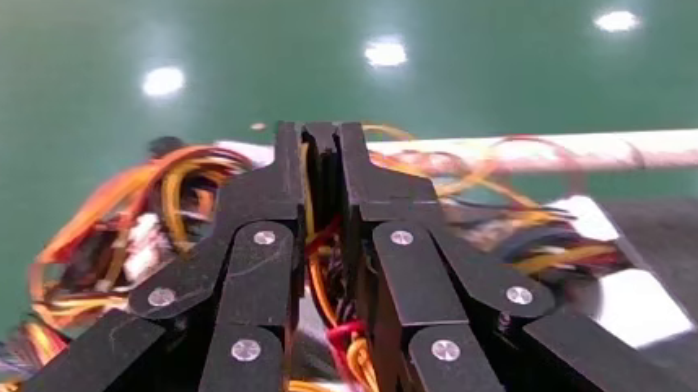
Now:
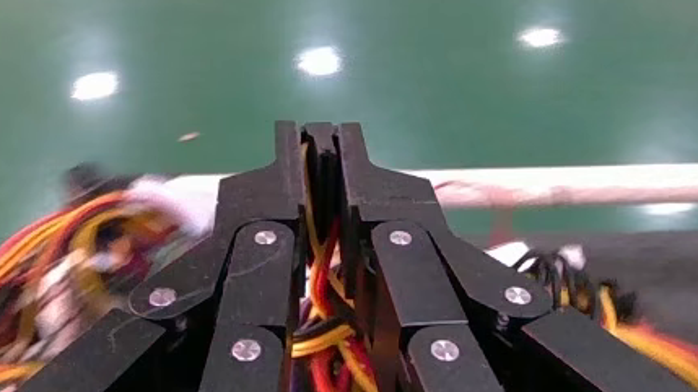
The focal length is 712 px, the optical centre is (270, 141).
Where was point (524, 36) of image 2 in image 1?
[597, 15]
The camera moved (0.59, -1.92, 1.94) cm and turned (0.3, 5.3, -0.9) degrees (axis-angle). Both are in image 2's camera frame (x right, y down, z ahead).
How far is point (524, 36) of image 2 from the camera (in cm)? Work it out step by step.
Same point in image 1: (597, 15)
Lens distortion: small
Corrected for the turn = (597, 15) rotated by (-0.3, -5.3, 0.9) degrees = (522, 28)
Parallax in y = 28 - 36 = -8 px, too small to triangulate
Depth by eye ~ 240.7 cm
